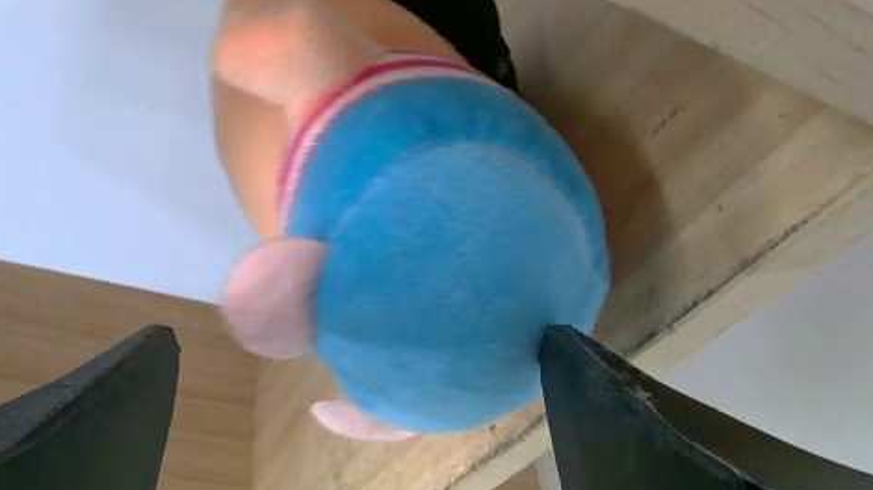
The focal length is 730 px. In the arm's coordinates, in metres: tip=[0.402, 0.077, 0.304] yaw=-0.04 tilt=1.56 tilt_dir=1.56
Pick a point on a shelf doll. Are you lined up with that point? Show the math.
Shelf doll: pixel (424, 255)
Going straight down, the gripper lands at: (358, 338)
Error right in the picture ≈ 0.019 m
Error up in the picture ≈ 0.011 m
Picture right, in the arm's axes = (cos(yaw), sin(yaw)) = (cos(-0.04), sin(-0.04)) = (0.999, -0.040)
Picture up, in the arm's axes = (-sin(yaw), cos(yaw)) = (0.040, 0.999)
Move = error right × picture right + error up × picture up = 0.019 × (0.999, -0.040) + 0.011 × (0.040, 0.999) = (0.019, 0.010) m
Goal = tip + move = (0.402, 0.077) + (0.019, 0.010) = (0.421, 0.087) m
Distance to move = √(0.019² + 0.010²) = 0.021 m
Lined up (within 0.02 m)? 0.021 ≥ 0.02, so no
